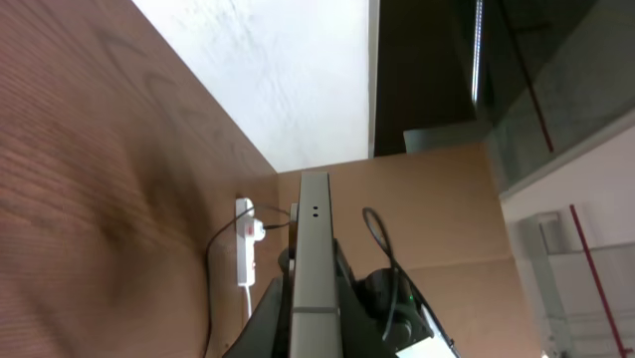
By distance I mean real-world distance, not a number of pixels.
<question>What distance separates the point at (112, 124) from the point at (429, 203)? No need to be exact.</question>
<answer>My estimate is 38 inches.</answer>
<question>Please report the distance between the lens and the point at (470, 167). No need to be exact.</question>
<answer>Roughly 44 inches.</answer>
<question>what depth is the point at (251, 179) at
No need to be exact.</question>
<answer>37 inches.</answer>
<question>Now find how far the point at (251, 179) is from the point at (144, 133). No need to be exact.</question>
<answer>I'd say 19 inches.</answer>
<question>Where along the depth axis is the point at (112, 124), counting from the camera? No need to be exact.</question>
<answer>About 16 inches.</answer>
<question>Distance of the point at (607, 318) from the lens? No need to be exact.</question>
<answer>It's roughly 96 inches from the lens.</answer>
